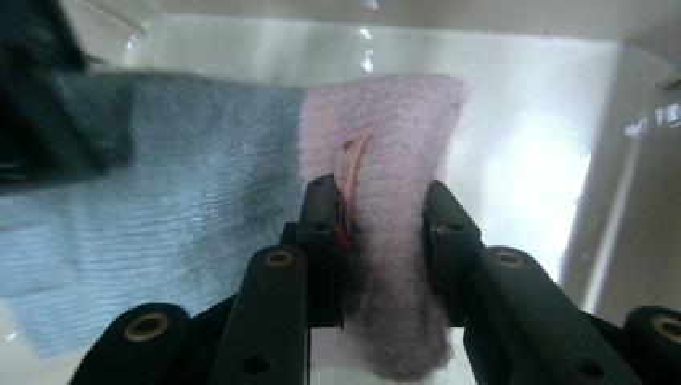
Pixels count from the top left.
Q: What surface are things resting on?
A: They are resting on a shiny, pale surface that looks like the inside of a bin or tray.
Q: Straight-line distance, the small label located at [349, 164] to the spot located at [392, 199] (meters)? Answer in a sentence.
A: The distance from the small label located at [349, 164] to the spot located at [392, 199] is 0.017 m.
Q: For this image, determine the depth of the point at [538, 37]. I need it in meters. Answer in a sentence.
A: The camera is separated from the point at [538, 37] by 0.123 m.
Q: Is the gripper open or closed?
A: The gripper is partly open, with its fingers on either side of the pink knitted fabric.
Q: Of the point at [455, 289] and the bin located at [530, 151], which one is farther from the camera? Answer in a sentence.
A: Of the pair the bin located at [530, 151] and the point at [455, 289], the one farther out is the bin located at [530, 151].
Q: What depth does the camera see the small label located at [349, 164] at (meters)? Answer in a sentence.
A: In this image, the depth of the small label located at [349, 164] is roughly 0.096 m.
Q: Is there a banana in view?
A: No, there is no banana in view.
